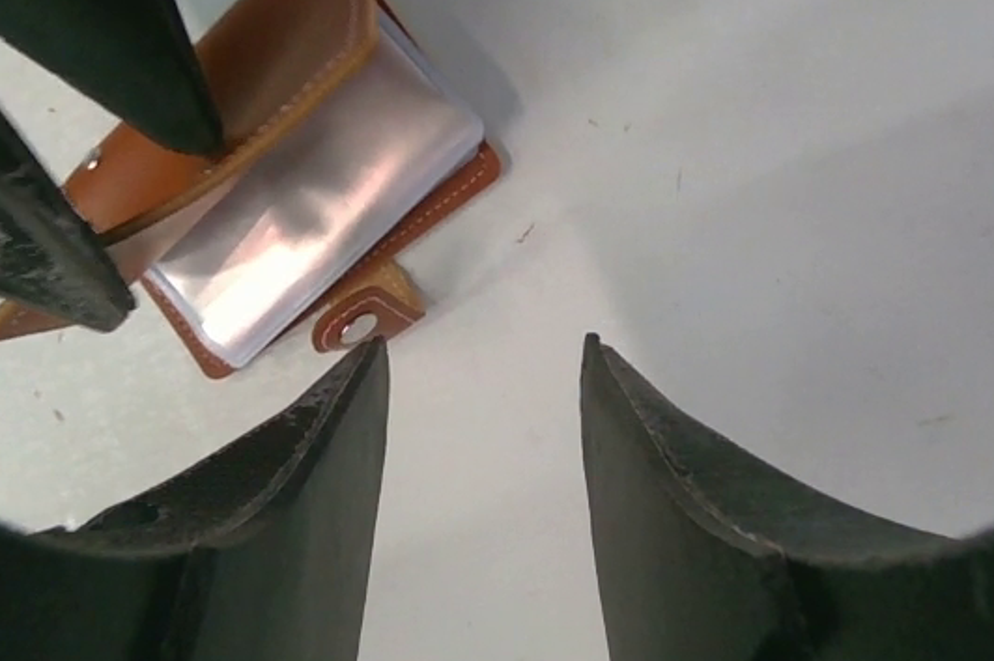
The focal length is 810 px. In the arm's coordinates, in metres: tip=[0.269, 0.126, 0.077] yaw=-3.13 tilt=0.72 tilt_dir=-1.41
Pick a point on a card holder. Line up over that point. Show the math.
Card holder: pixel (288, 47)
Where the gripper would land: (517, 285)
Error right in the picture ≈ -0.046 m
Error up in the picture ≈ 0.059 m
Picture right, in the arm's axes = (cos(yaw), sin(yaw)) = (cos(-3.13), sin(-3.13)) = (-1.000, -0.012)
Picture up, in the arm's axes = (-sin(yaw), cos(yaw)) = (0.012, -1.000)
Move = error right * picture right + error up * picture up = -0.046 * (-1.000, -0.012) + 0.059 * (0.012, -1.000) = (0.047, -0.058) m
Target = tip + move = (0.269, 0.126) + (0.047, -0.058) = (0.316, 0.068) m
Length of the move = sqrt(0.047^2 + (-0.058)^2) = 0.075 m
Lined up already (within 0.02 m)? 0.075 >= 0.02, so no
